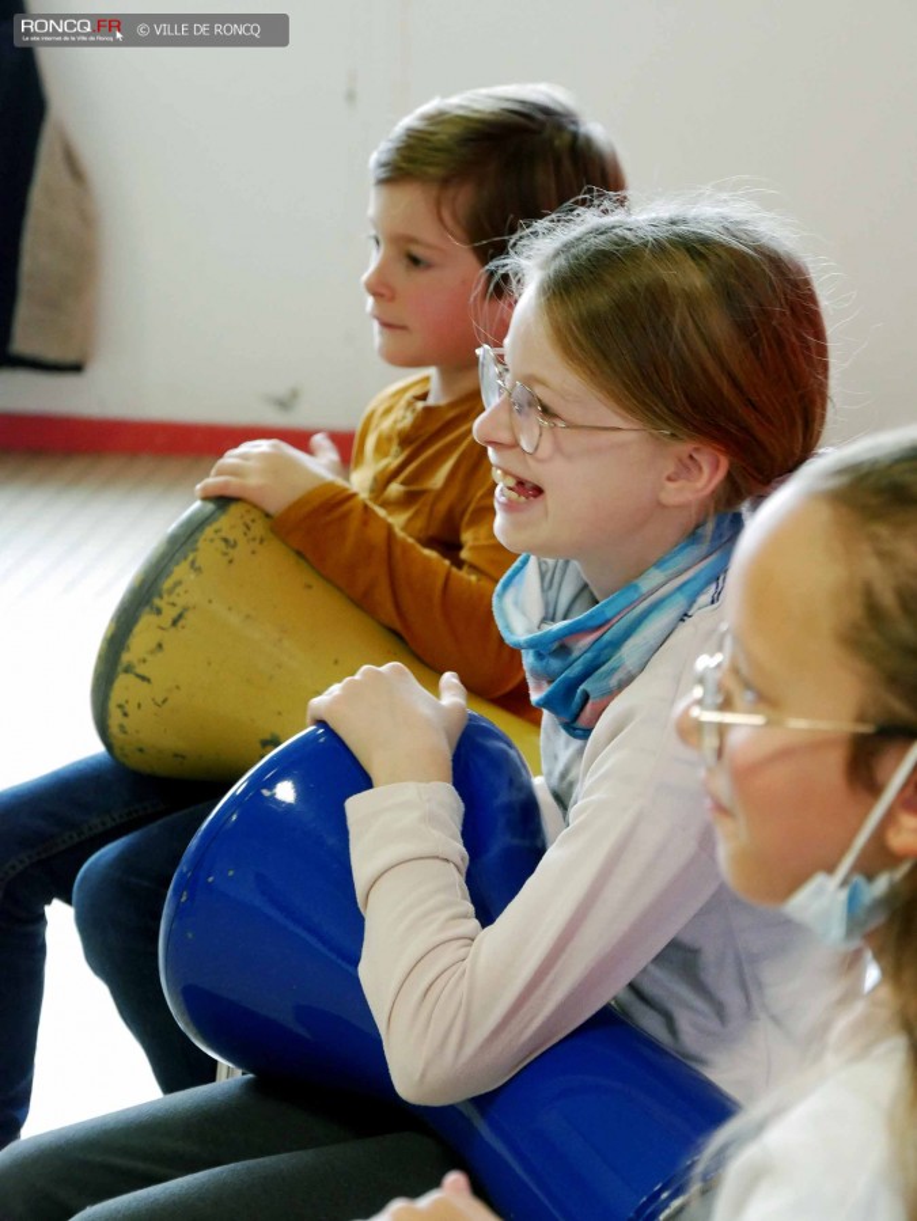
Query: Which of the two, the yellow djembe drum or the white long-sleeve top seen at (579,921), is further from the camera? Tell me briefly.
Result: The yellow djembe drum is further away.
Query: Which of the two, the mustard yellow sweater or the wire-rimmed eyeglasses seen at (526,404), is further from the camera? Tell me briefly.
Result: The mustard yellow sweater is further away.
Query: What distance separates the girl with eyeglasses seen at (609,660) from the camera? Tell me briefly.
Result: Maybe 132 centimetres.
Query: Say the depth of the blue and white scarf. Tell me briefly.
Result: Looks like 133 centimetres.
Query: What is the Euclidean distance between the yellow djembe drum seen at (235,651) and the blue and white scarf seen at (605,629)? Tell me briefly.
Result: ~36 centimetres
